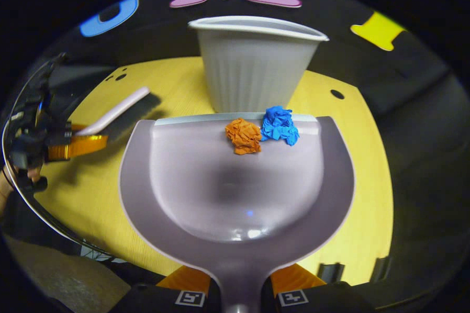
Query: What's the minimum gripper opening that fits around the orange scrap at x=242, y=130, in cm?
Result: I'd estimate 3.1 centimetres.
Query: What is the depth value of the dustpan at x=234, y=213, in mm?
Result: Around 151 millimetres.
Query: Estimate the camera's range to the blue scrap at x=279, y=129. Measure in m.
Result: Around 0.159 metres.
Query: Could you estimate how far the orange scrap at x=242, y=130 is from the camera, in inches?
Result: About 6.2 inches.
